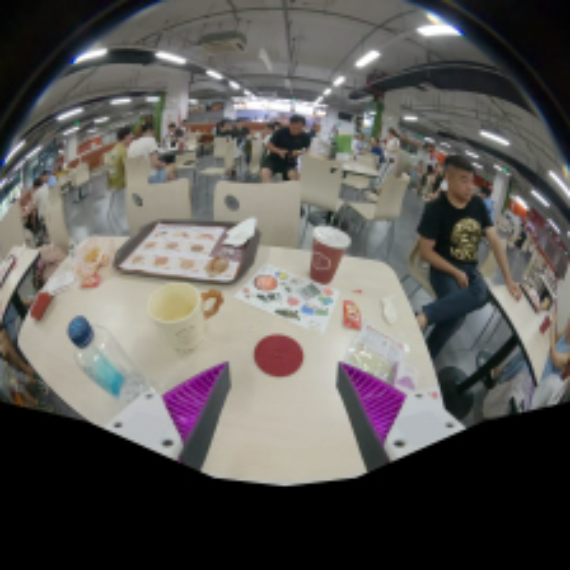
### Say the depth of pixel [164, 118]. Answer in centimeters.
Somewhere near 441.1 cm.

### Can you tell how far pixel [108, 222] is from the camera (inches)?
I'd estimate 90.6 in.

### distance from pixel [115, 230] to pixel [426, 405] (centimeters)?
I'd say 314.9 cm.

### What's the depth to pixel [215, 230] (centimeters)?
Roughly 68.2 cm from the viewpoint.

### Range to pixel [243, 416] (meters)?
Roughly 0.297 m from the viewpoint.

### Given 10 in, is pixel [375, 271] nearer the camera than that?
nope

